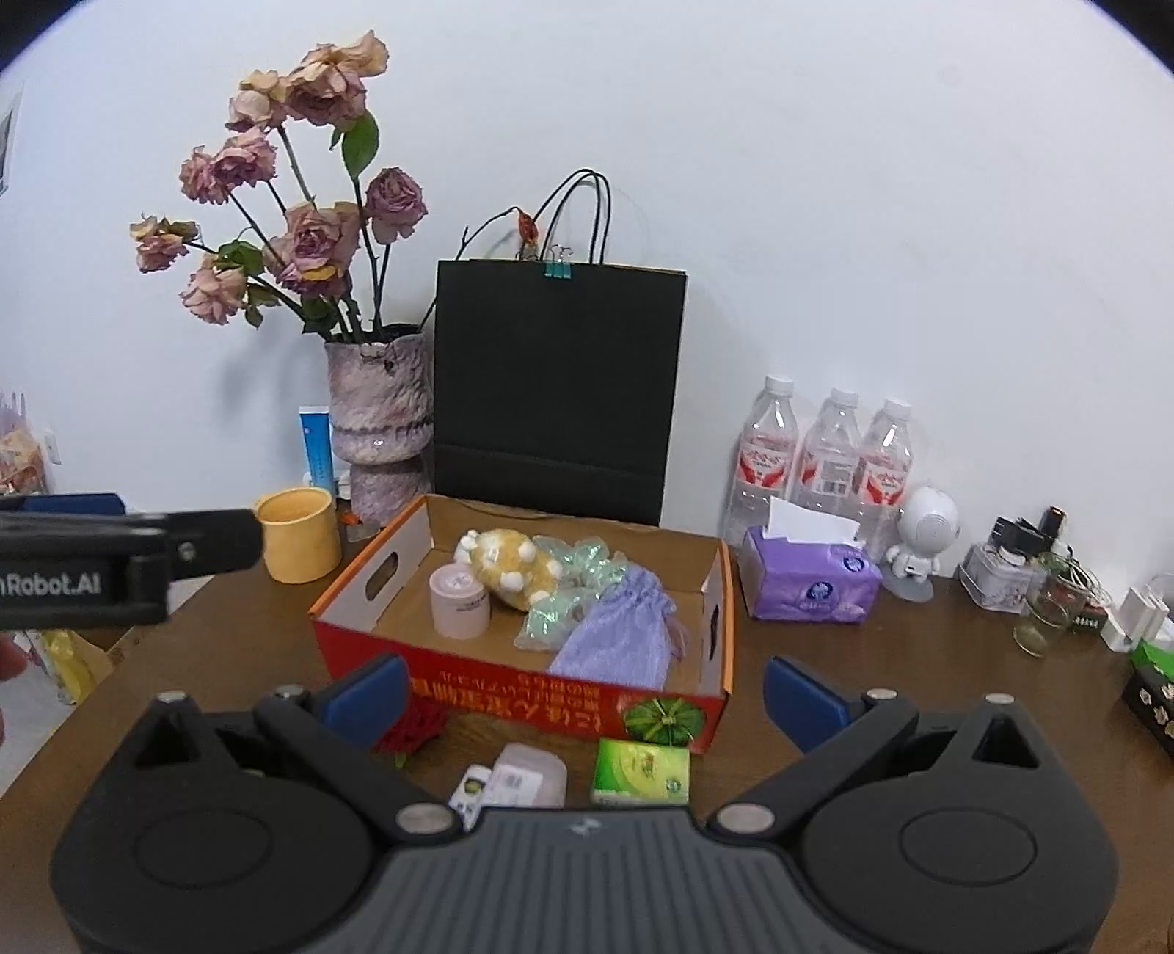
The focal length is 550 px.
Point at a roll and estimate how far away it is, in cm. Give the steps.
Position in the image: (459, 602)
Opposite edges: (455, 562), (464, 641)
Apparent span = √((464 - 455)² + (641 - 562)²) = 80 px
Physical span ≈ 7.4 cm
Depth = focal length × physical span / apparent span = 550 × 7.4 / 80 = 50.9 cm
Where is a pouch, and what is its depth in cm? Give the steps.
Position in the image: (617, 639)
Opposite edges: (587, 614), (669, 669)
Apparent span = √((669 - 587)² + (669 - 614)²) = 99 px
Physical span ≈ 8.6 cm
Depth = focal length × physical span / apparent span = 550 × 8.6 / 99 = 47.8 cm
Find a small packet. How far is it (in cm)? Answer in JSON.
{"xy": [643, 771], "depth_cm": 35.5}
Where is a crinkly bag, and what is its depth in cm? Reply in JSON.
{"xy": [566, 599], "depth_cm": 48.9}
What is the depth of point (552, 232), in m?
0.559
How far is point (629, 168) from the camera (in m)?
0.508
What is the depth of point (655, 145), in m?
0.490
